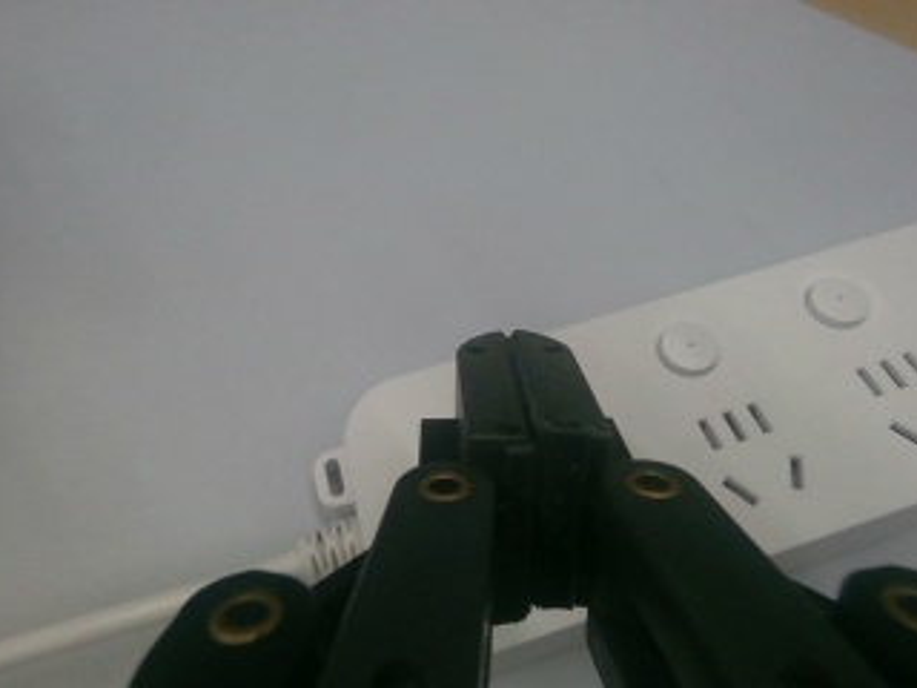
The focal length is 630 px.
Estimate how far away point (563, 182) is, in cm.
23.5
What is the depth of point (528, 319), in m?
0.20
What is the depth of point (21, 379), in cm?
20.2
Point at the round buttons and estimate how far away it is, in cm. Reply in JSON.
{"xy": [692, 348], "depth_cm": 15.4}
